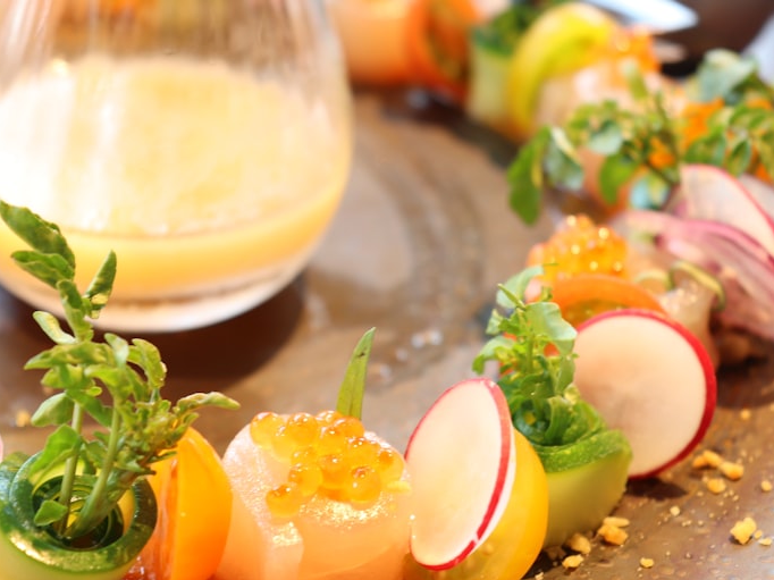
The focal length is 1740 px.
Depth reading at the yellow cherry tomato at x=495, y=548? Answer: 0.244 metres
Could you tell me how far apart the spot at x=676, y=350 and the microgreen sprig at x=93, y=393 really are? Answer: 0.098 metres
i need the depth for the cucumber slice at x=43, y=562 Answer: 0.232 metres
How much distance lies between the yellow cherry tomato at x=495, y=548 and the orange cherry tomato at x=187, y=523, point to point? Answer: 0.043 metres
How far is the microgreen sprig at x=93, y=393 from where the picture was taken? Answer: 0.227 metres
Please report the distance between the lens and the orange cherry tomato at x=187, y=523. Answer: 0.240 metres
Is the spot at x=676, y=350 less than 0.7 metres away from where the picture was taken? Reply YES or NO. Answer: YES
Judging from the image, how far is the spot at x=755, y=296 from the cucumber slice at x=43, y=562? Answer: 0.139 metres
